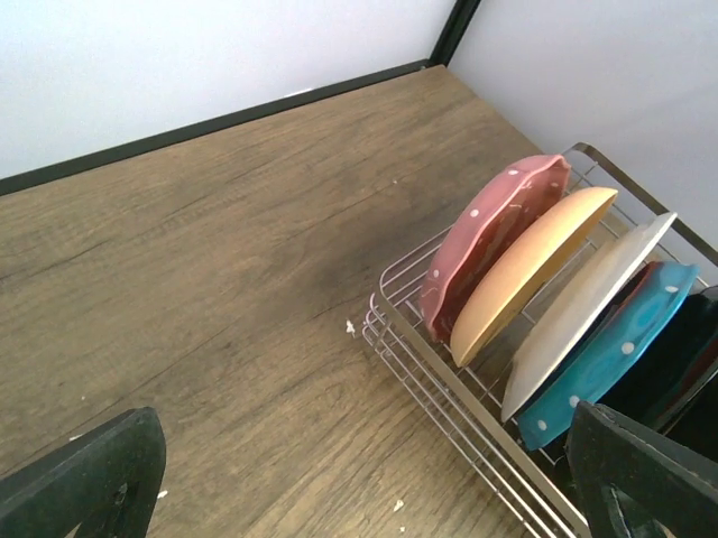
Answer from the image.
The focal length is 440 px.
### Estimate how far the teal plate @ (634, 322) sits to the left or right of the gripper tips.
Right by 7.0 inches

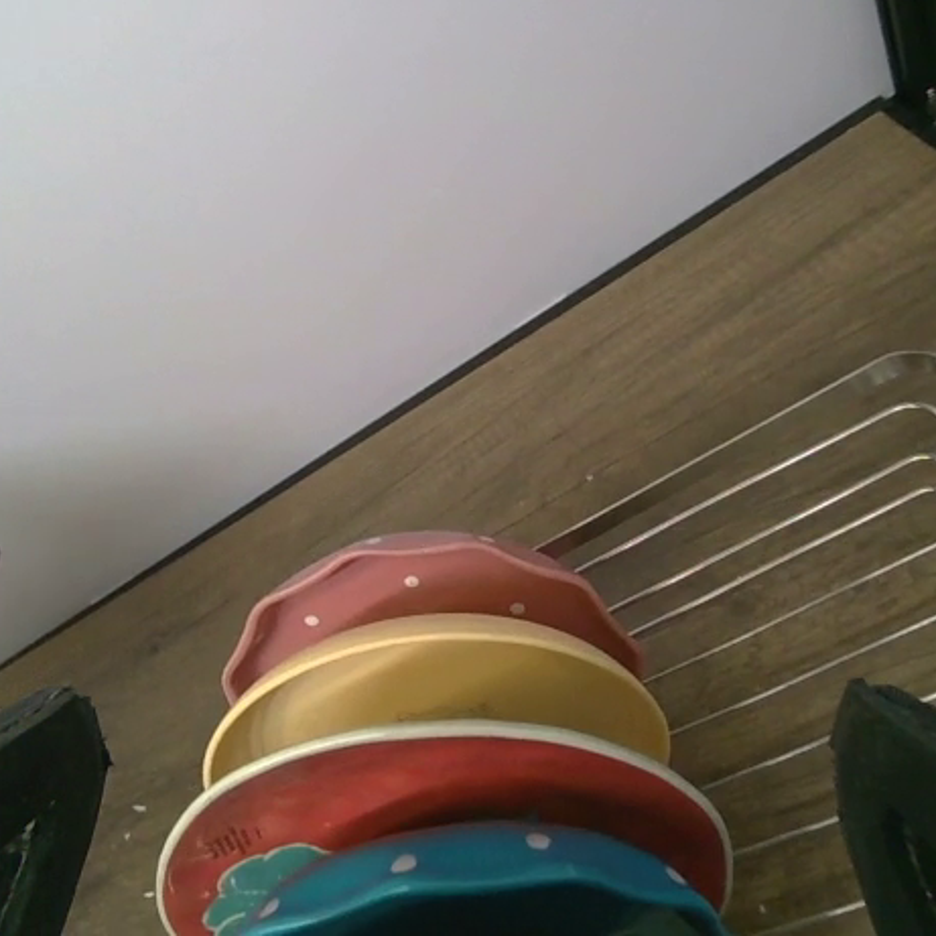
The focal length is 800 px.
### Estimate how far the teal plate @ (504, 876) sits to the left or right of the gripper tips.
Right by 0.5 inches

